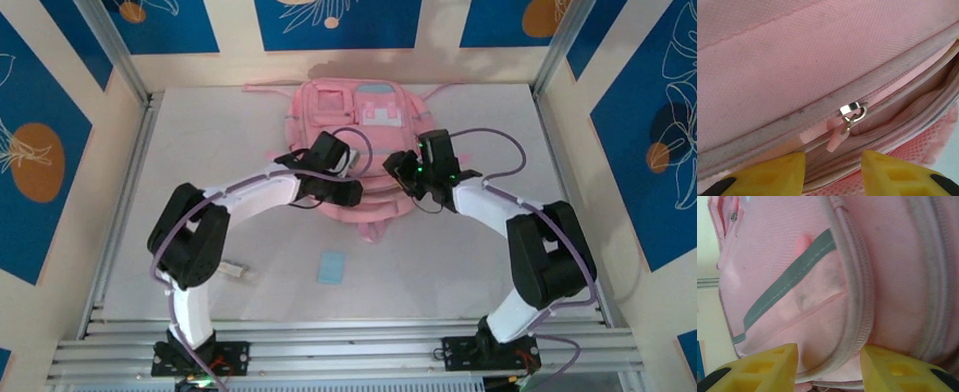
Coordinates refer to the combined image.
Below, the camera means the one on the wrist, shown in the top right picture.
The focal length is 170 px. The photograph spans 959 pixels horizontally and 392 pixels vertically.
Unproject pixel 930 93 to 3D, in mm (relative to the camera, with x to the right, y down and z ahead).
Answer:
(75, -3, 120)

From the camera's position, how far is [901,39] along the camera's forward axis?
0.08 meters

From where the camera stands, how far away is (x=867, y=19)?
0.246 feet

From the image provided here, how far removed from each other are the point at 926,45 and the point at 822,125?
71 mm

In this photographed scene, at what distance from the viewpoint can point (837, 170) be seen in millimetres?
103

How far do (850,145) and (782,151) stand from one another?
0.144ft

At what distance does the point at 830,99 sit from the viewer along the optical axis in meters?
0.08

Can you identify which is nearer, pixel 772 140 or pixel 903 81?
pixel 772 140

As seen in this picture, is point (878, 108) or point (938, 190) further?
point (878, 108)

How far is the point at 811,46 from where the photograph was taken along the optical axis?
7.1cm

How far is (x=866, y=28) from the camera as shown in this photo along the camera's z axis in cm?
7.6

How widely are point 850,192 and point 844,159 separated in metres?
0.03

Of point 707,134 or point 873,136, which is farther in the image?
point 873,136

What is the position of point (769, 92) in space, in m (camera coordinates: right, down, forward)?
(-0.024, -0.002, 0.069)

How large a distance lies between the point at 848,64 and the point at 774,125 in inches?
1.69

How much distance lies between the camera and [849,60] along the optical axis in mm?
77

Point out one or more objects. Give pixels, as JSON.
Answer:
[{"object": "metal zip slider", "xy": [854, 109]}]

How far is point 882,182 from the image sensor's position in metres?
0.06
